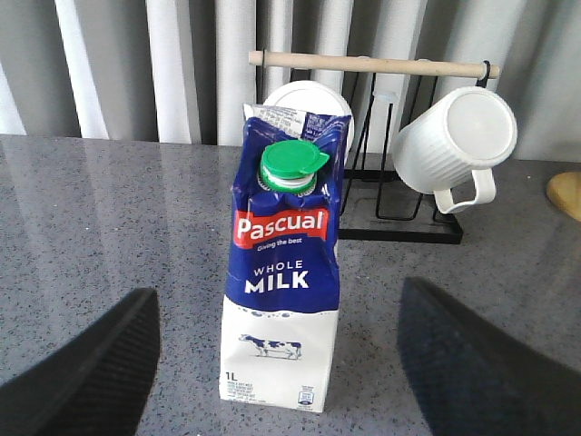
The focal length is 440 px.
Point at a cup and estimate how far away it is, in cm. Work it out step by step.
Location: (465, 135)
Edge pixels: (416, 189), (512, 114)
Size in the image = sqrt((512 - 416)^2 + (189 - 114)^2) = 122 px
Actual size: about 11.1 cm
Depth = focal length * actual size / size in the image = 440 * 11.1 / 122 = 40.0 cm
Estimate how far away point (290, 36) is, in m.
0.543
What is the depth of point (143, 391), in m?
0.095
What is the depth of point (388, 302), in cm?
40.5
